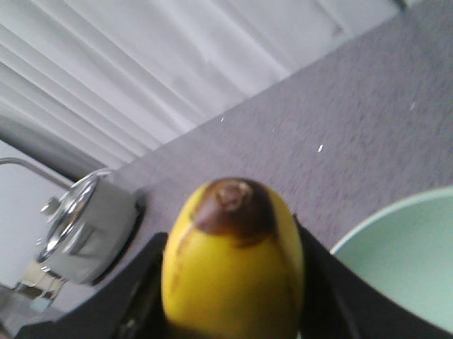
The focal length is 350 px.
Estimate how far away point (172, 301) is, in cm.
7.5
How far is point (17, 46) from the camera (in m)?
0.940
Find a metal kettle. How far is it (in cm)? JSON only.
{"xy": [78, 234], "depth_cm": 76.4}
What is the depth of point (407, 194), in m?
0.348
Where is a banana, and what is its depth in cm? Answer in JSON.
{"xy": [233, 262], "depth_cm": 7.2}
